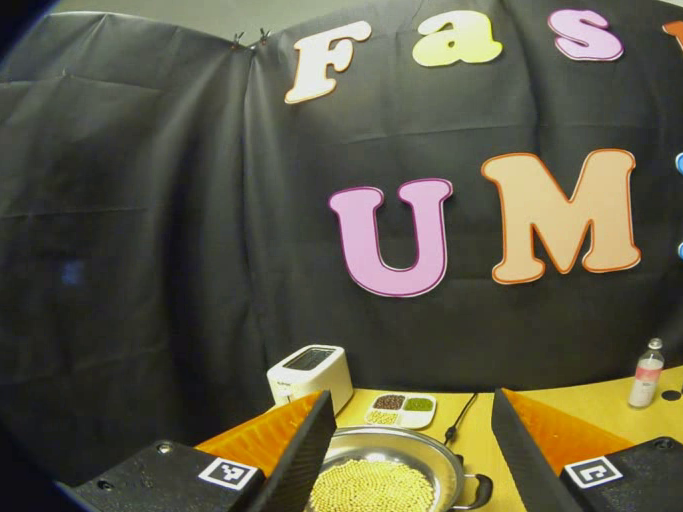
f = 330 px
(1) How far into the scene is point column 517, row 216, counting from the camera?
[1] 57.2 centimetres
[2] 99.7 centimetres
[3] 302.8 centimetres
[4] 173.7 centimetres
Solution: [1] 57.2 centimetres
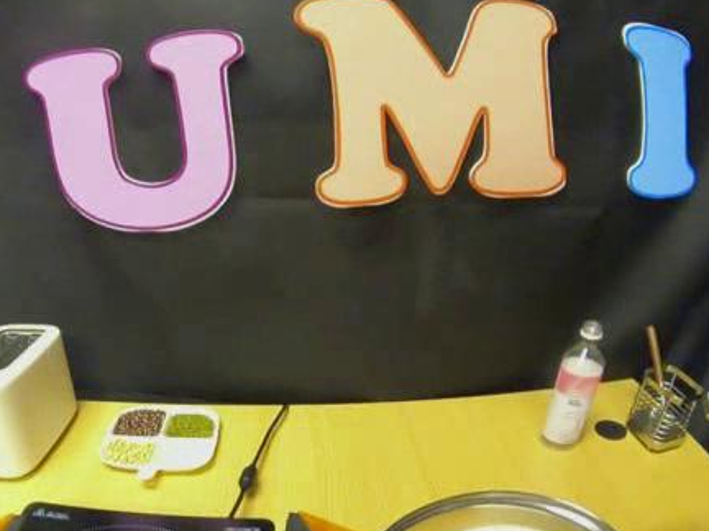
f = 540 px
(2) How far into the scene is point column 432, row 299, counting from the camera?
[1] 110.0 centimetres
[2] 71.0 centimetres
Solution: [2] 71.0 centimetres
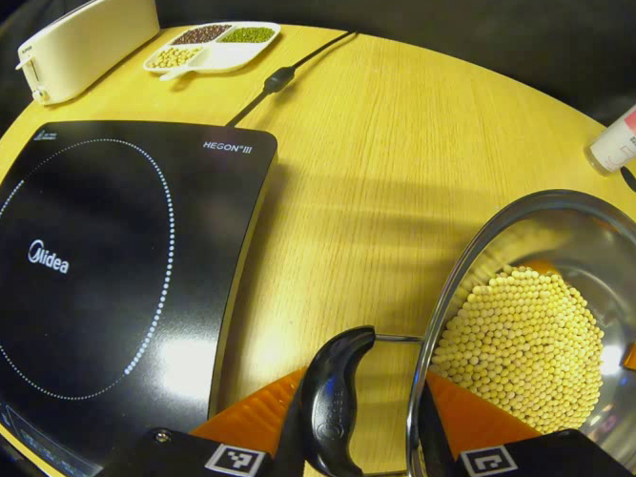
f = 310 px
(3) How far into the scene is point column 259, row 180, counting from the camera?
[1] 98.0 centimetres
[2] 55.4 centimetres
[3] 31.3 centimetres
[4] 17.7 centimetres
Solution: [4] 17.7 centimetres
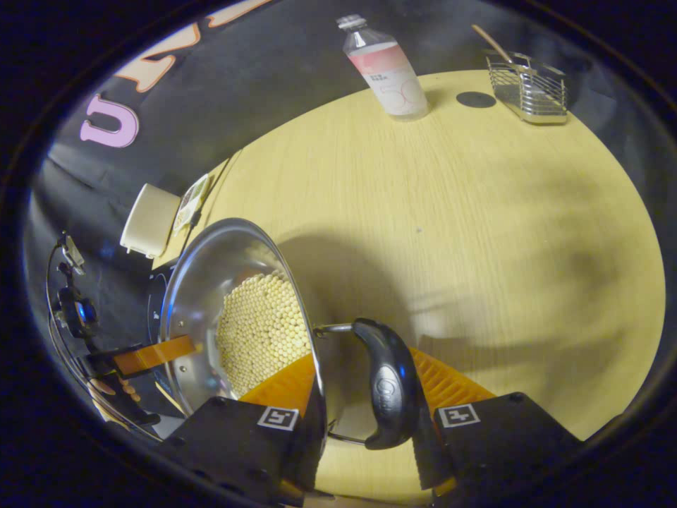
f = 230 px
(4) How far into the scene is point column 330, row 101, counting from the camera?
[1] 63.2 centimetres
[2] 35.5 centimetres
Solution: [2] 35.5 centimetres
